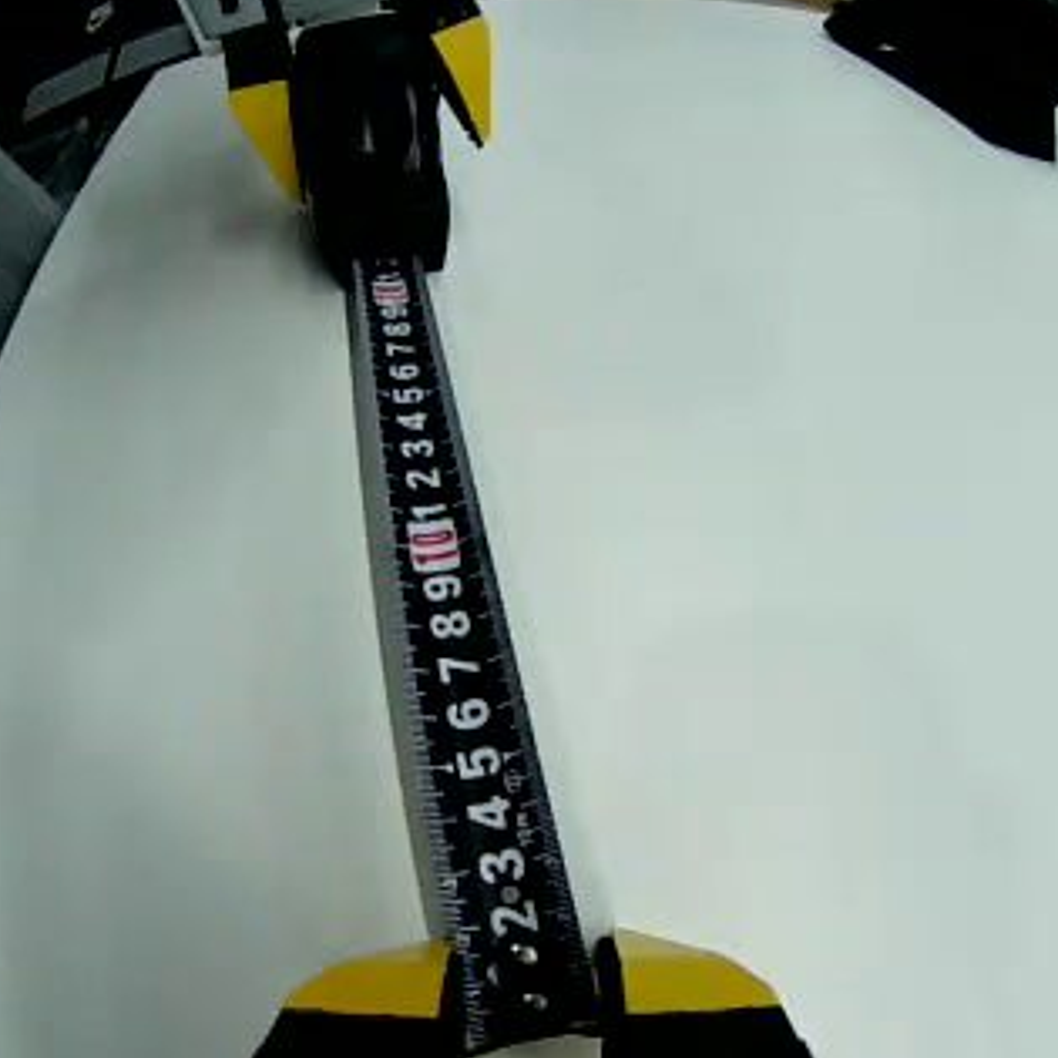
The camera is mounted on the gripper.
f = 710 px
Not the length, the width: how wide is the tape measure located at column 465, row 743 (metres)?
approx. 0.027m
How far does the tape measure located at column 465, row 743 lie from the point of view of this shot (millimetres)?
approx. 138mm
